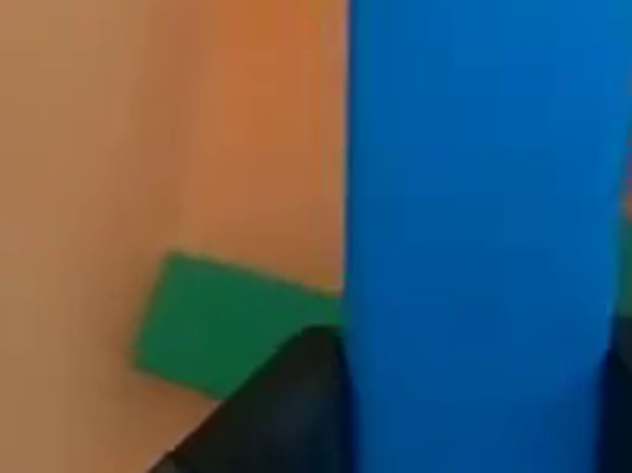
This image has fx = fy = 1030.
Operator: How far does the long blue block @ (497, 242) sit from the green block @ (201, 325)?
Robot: It comes to 116 mm.
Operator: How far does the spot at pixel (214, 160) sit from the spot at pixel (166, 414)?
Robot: It comes to 55 mm.
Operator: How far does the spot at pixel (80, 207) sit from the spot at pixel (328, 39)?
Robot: It comes to 68 mm.
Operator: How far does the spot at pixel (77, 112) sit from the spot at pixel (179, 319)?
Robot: It comes to 69 mm.
